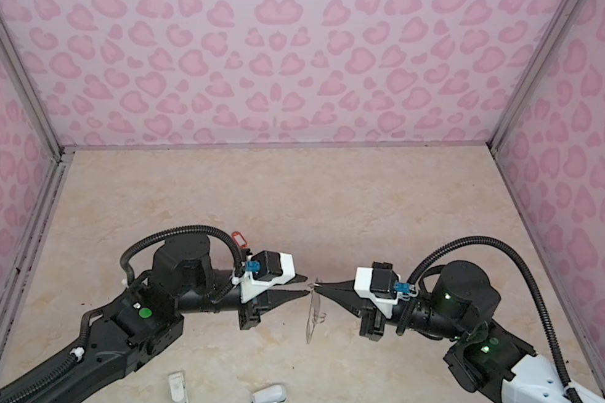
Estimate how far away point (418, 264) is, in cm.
56.0
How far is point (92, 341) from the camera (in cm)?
52.1
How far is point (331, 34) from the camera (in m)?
1.018
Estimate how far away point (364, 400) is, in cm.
83.2
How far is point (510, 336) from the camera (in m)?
0.590
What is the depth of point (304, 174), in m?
1.174
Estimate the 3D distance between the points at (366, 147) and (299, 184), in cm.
23.0
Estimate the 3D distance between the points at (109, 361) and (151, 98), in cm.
75.9
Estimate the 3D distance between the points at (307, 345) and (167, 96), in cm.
66.6
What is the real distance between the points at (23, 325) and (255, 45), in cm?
77.0
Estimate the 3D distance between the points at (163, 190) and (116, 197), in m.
0.115
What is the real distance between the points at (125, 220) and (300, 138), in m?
0.504
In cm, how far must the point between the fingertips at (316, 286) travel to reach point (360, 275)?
11.2
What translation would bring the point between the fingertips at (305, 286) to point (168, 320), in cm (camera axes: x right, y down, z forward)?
-18.1, 1.9, -10.9
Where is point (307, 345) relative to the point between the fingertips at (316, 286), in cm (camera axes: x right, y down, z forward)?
1.2, 15.8, 20.9
